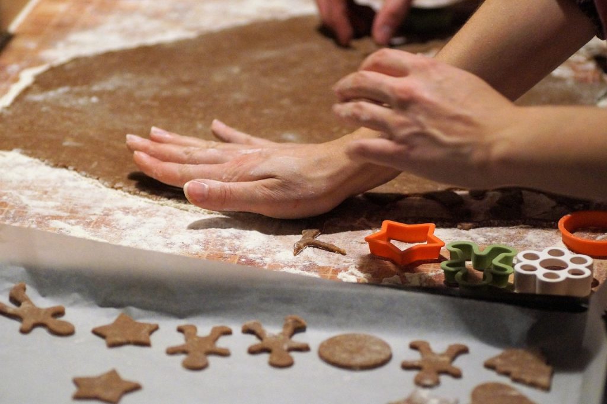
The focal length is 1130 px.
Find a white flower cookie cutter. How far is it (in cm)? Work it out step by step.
Location: (553, 272)
Edges: (514, 270), (591, 275)
Size in the image = √((591 − 514)² + (275 − 270)²) = 77 px
True size ≈ 4.7 cm
Distance = focal length × true size / size in the image = 1130 × 4.7 / 77 = 69.0 cm
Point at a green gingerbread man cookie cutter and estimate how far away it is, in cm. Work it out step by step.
Location: (480, 262)
Edges: (440, 263), (512, 265)
Size in the image = √((512 − 440)² + (265 − 263)²) = 72 px
True size ≈ 4.5 cm
Distance = focal length × true size / size in the image = 1130 × 4.5 / 72 = 70.6 cm
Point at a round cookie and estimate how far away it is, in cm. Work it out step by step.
Location: (355, 351)
Edges: (318, 350), (391, 353)
Size in the image = √((391 − 318)² + (353 − 350)²) = 73 px
True size ≈ 4.1 cm
Distance = focal length × true size / size in the image = 1130 × 4.1 / 73 = 63.5 cm
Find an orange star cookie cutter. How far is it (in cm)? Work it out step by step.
Location: (405, 236)
Edges: (364, 240), (444, 244)
Size in the image = √((444 − 364)² + (244 − 240)²) = 80 px
True size ≈ 5.2 cm
Distance = focal length × true size / size in the image = 1130 × 5.2 / 80 = 73.5 cm
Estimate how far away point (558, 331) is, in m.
0.63
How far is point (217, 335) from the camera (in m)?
0.65
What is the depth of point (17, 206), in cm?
79.2
